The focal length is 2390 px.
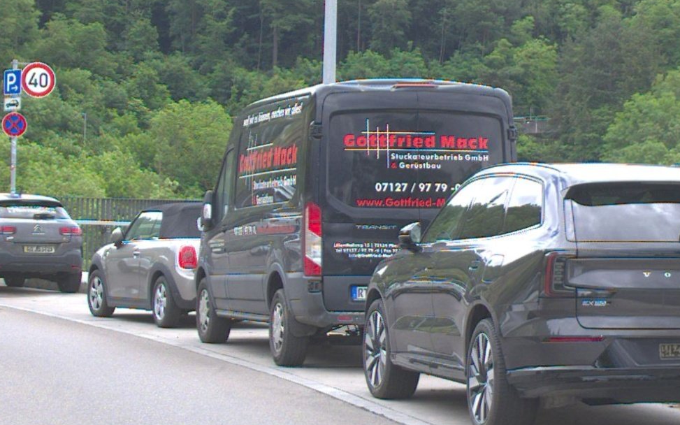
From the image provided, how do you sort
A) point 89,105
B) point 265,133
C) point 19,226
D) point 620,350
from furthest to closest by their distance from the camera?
point 89,105 → point 19,226 → point 265,133 → point 620,350

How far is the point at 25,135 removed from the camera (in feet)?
132

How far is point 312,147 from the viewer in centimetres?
2096

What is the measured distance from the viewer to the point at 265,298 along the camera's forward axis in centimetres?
2276

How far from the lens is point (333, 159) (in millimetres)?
20524

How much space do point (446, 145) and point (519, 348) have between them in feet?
20.3

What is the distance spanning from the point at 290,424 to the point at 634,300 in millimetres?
2904

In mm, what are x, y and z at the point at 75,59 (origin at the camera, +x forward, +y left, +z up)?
(40779, 4495, 2591)

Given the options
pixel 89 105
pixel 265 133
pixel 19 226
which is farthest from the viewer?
pixel 89 105

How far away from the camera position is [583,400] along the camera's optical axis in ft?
48.6

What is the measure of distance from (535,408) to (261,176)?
8230 mm

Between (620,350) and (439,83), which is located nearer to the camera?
(620,350)

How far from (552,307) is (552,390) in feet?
2.38

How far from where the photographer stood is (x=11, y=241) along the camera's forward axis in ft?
117

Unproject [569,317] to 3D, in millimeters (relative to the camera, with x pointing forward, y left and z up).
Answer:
(14345, -1378, -623)

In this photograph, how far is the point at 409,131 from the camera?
2057cm

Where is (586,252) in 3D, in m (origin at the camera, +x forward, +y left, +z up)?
(14.32, -1.47, -0.24)

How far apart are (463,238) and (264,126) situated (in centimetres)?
626

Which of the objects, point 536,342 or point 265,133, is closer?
point 536,342

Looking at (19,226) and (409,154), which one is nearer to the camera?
(409,154)

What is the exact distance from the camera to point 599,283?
46.8ft

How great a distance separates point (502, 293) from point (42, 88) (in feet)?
87.1

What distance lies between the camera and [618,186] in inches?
573
